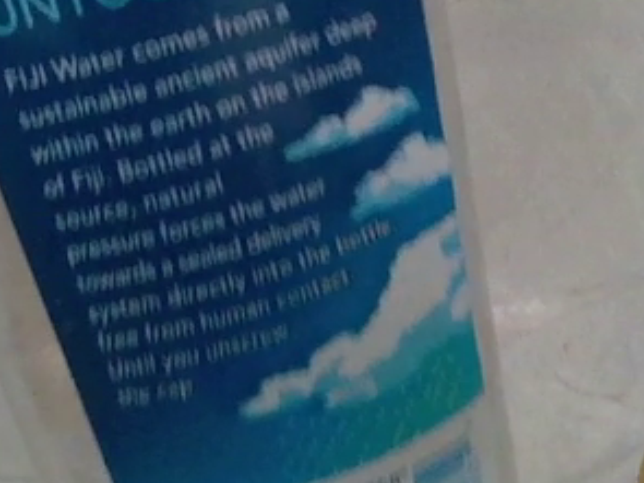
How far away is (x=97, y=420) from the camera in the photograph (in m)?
0.082

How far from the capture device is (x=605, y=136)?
0.148m

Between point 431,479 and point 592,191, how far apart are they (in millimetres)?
75

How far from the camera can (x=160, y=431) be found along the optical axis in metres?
0.083

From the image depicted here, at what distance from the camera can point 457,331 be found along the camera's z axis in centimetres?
8.9

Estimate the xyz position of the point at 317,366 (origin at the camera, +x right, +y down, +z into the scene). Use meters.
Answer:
(-0.001, 0.012, 0.083)

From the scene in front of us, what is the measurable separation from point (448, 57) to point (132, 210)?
7.7cm

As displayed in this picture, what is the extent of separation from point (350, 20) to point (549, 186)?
3.41 inches

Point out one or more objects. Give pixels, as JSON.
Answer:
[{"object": "clear blue-label bottle", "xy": [212, 204]}]

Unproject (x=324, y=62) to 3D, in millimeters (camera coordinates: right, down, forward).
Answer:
(0, -15, 71)

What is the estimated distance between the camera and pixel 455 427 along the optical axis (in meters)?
0.094

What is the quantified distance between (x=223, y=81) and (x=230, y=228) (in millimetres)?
13

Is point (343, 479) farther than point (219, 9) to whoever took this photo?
Yes

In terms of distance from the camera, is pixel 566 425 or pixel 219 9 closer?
pixel 219 9

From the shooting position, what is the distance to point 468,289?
9.0cm

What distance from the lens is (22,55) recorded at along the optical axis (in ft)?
0.211

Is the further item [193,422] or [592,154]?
[592,154]

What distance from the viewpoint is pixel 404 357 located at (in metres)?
0.086
